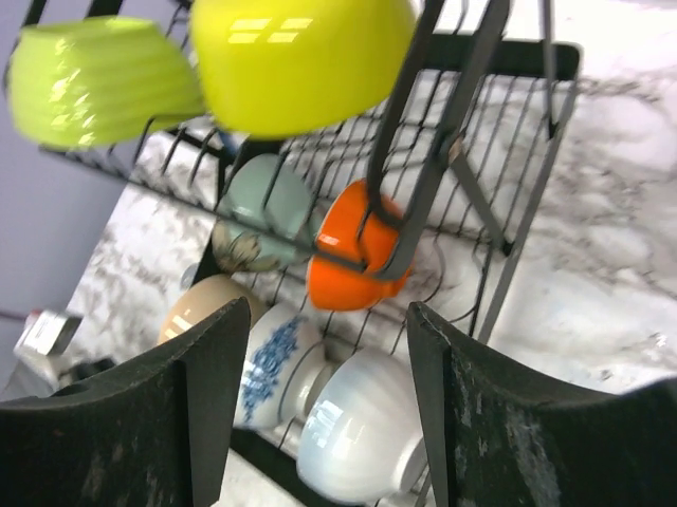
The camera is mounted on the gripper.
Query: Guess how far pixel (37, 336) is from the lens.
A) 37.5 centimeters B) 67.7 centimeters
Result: A
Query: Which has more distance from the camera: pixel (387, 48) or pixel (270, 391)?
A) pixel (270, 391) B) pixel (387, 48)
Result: A
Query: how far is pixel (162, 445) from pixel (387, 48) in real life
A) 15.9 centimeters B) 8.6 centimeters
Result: A
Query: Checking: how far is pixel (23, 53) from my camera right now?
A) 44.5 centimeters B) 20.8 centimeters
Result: B
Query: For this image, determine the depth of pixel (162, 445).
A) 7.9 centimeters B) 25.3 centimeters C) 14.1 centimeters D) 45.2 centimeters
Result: A
